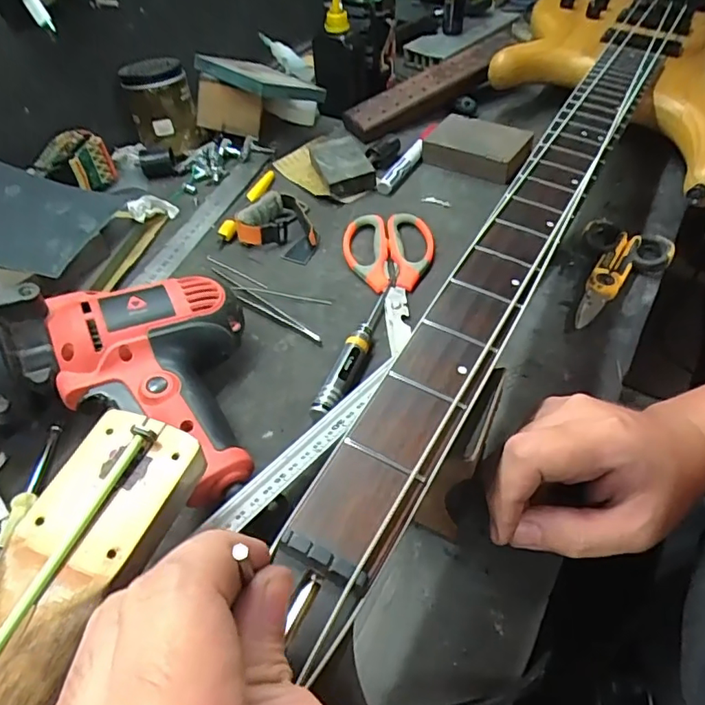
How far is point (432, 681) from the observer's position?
27.2 cm

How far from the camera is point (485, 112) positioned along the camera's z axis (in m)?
0.666

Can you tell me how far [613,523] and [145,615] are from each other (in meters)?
0.237

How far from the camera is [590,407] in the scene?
0.952 ft

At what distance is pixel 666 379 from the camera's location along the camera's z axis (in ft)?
3.436

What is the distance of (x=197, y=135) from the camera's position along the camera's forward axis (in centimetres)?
64.7

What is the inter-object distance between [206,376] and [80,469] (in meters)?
0.137

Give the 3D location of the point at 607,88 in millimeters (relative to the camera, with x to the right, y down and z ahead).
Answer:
(242, -250, 512)

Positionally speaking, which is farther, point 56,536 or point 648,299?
point 648,299

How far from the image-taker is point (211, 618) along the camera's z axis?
114mm

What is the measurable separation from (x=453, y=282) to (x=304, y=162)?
0.363m

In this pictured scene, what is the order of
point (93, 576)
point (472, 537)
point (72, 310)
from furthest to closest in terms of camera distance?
point (72, 310), point (472, 537), point (93, 576)

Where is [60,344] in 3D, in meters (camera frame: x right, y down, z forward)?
(-0.188, -0.005, 0.348)

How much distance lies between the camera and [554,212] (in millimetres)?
369

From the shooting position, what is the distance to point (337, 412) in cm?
34.9

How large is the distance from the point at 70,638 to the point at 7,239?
0.371m

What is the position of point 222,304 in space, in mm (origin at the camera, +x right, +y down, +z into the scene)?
(-94, -35, 392)

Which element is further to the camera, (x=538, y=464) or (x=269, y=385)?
(x=269, y=385)

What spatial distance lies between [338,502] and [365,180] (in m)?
0.415

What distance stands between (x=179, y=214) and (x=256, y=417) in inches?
11.06

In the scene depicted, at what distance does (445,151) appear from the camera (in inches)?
22.68

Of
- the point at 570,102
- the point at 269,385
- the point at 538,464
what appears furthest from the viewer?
the point at 570,102

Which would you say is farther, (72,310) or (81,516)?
(72,310)
